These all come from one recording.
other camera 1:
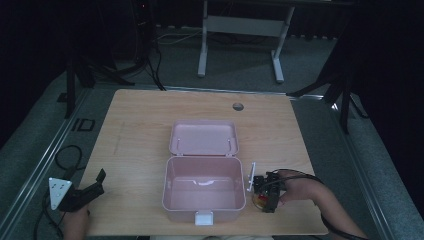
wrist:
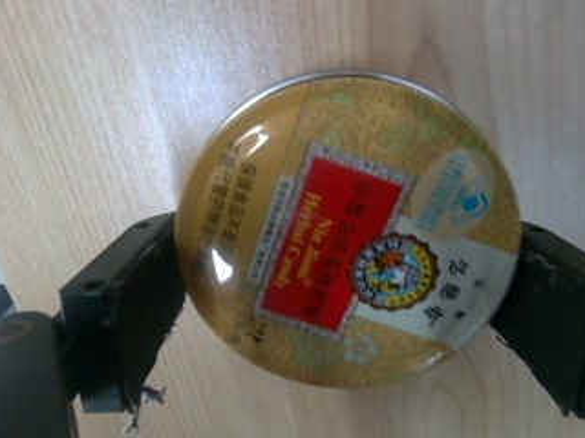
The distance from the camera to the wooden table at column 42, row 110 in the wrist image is 10.0 cm.
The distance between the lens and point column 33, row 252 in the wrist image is 11.6 cm.
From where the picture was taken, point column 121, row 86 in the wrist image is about 9.6 cm away.
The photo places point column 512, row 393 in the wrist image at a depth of 12.2 cm.
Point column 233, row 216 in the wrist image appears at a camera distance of 7.3 cm.
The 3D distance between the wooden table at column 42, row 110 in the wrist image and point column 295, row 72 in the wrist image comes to 6.5 cm.
